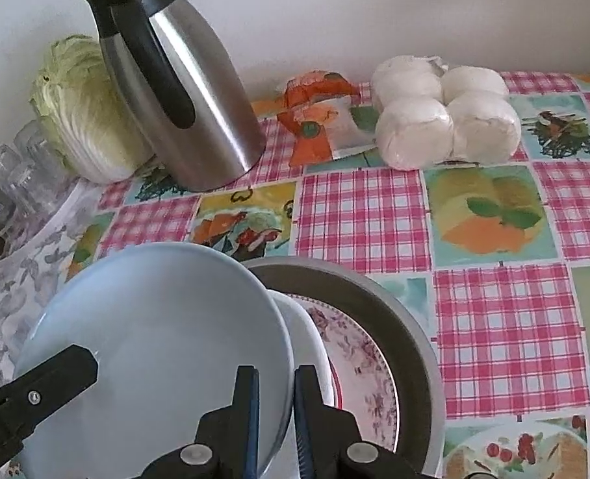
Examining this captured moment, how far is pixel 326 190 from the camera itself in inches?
15.92

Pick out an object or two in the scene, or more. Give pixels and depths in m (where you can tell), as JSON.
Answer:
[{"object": "white bowl", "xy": [307, 342]}, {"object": "floral plate", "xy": [368, 381], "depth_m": 0.241}, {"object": "pale blue plate", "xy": [167, 329], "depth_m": 0.153}, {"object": "round grey metal pan", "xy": [407, 322], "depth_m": 0.242}]

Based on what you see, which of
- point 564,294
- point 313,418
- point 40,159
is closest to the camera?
point 313,418

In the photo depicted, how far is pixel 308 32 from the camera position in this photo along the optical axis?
0.492 m

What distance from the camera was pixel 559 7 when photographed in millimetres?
390

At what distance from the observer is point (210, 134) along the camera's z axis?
41.2cm

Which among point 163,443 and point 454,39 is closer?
point 163,443

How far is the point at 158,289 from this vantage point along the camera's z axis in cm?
15.5

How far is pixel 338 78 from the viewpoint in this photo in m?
0.462

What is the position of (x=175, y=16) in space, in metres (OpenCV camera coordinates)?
(-0.109, -0.216, 0.326)

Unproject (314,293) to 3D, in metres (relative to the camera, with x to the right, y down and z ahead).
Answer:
(0.014, 0.038, 0.277)

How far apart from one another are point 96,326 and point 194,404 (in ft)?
0.184

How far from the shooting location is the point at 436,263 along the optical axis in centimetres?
32.4

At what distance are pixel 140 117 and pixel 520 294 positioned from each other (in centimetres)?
40.7

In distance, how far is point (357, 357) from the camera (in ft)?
0.826

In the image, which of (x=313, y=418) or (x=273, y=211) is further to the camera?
(x=273, y=211)

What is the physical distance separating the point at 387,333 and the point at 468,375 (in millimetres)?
82

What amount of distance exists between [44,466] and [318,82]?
461 mm
